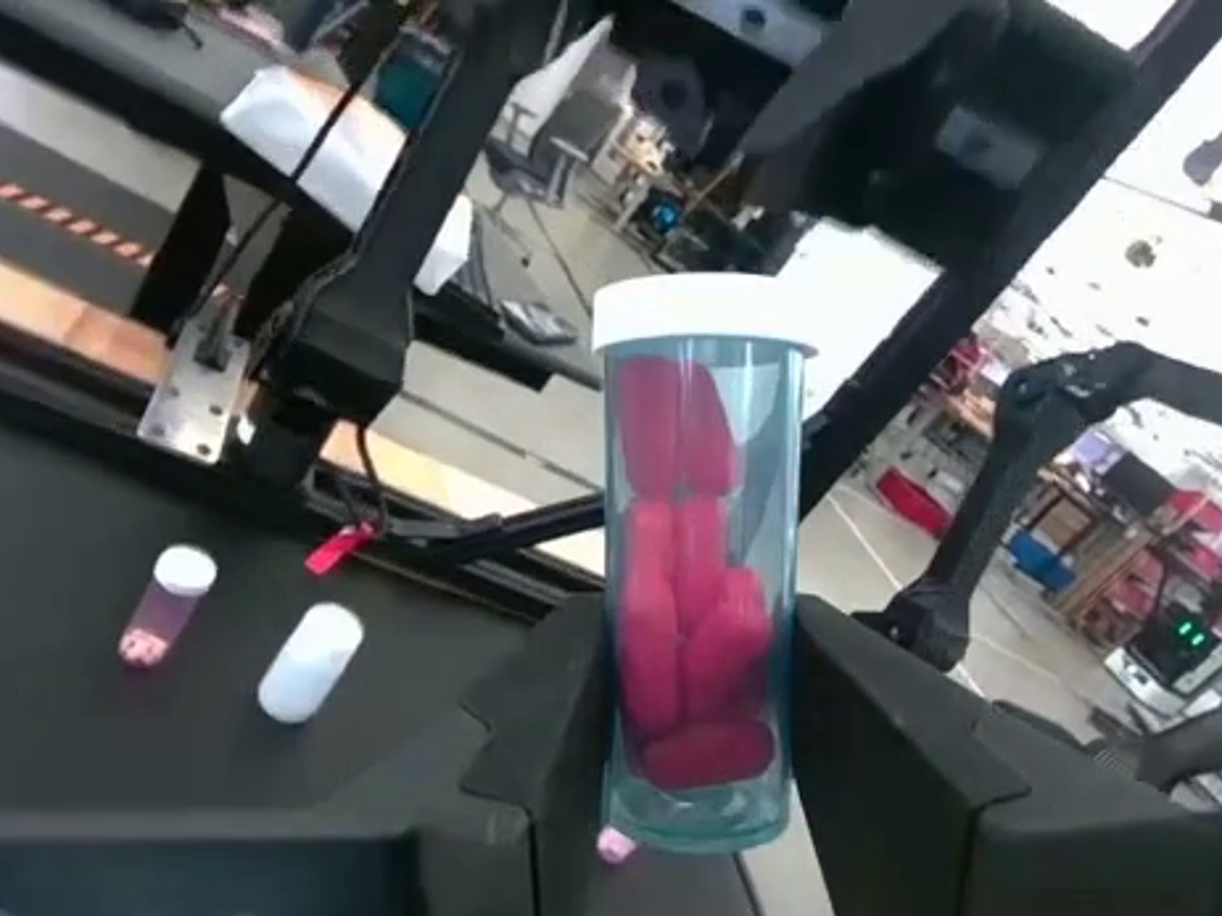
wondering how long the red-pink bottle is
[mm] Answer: 65mm
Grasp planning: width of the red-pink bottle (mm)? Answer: 22mm
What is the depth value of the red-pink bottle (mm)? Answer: 94mm
